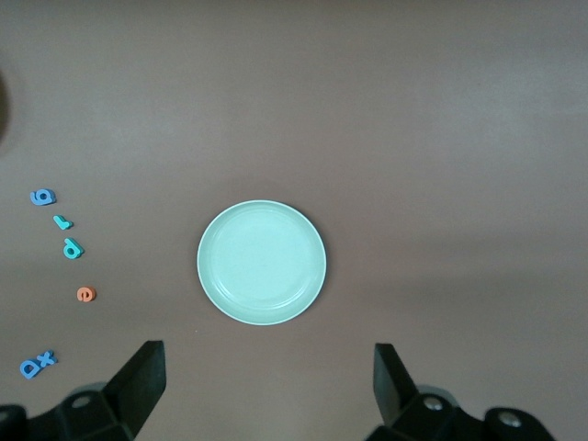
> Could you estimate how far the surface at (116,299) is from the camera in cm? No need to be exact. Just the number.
59
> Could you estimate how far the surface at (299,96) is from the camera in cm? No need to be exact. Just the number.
53
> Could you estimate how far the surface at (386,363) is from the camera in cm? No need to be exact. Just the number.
13
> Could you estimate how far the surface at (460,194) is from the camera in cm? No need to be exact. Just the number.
54
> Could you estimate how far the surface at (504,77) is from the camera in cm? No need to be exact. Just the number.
52
